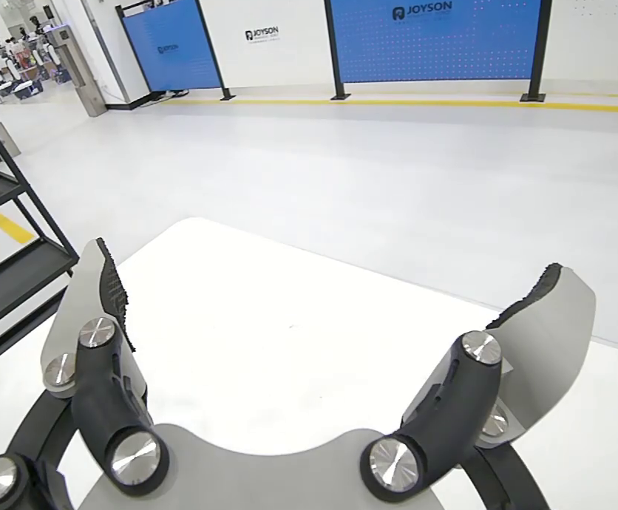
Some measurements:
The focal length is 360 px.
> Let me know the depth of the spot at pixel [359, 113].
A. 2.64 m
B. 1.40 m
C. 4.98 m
A
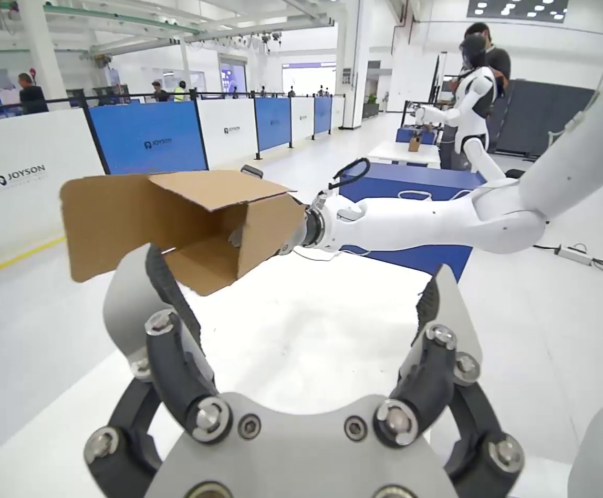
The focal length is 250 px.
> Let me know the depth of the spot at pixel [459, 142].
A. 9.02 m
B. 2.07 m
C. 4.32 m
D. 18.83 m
B
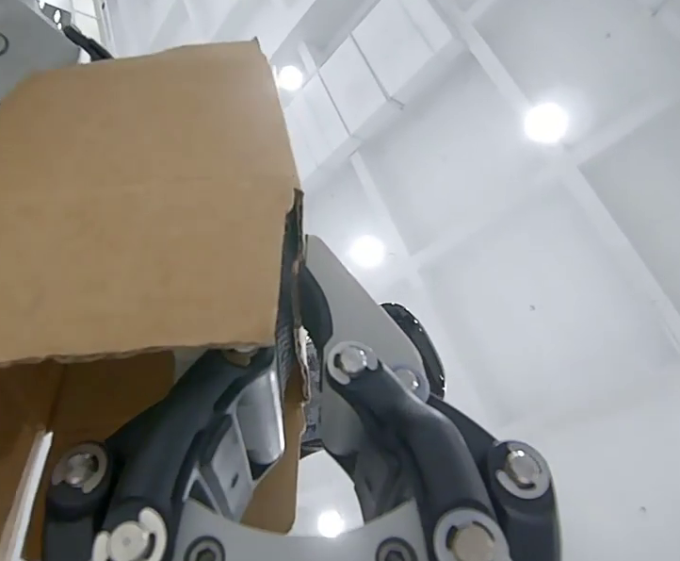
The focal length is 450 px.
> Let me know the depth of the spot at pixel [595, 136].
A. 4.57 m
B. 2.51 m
A
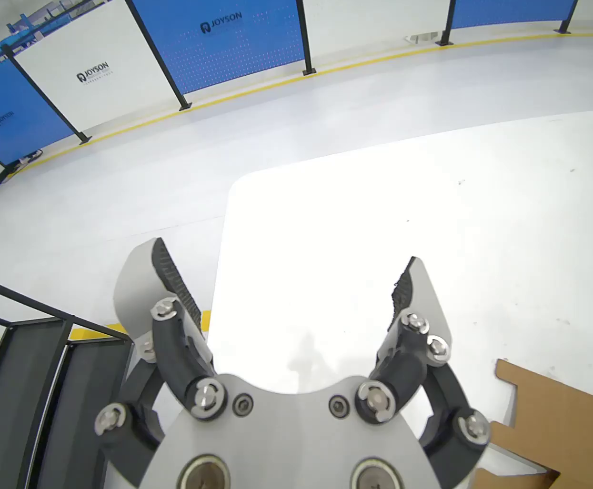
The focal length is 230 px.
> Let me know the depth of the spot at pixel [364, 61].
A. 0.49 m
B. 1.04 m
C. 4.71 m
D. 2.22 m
D
